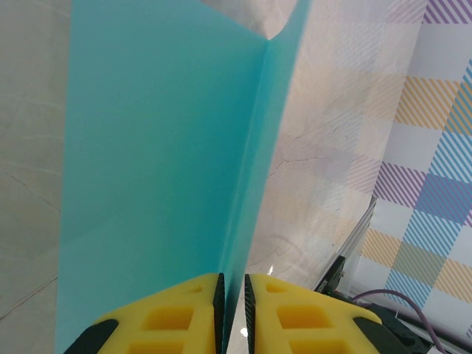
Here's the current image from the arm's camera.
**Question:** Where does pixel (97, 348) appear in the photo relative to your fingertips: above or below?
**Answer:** below

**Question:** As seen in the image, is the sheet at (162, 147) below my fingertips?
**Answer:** no

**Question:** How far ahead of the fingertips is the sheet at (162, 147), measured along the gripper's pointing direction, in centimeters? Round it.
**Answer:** 4

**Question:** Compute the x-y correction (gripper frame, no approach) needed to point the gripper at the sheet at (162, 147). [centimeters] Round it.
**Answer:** 3 to the left, then 3 up

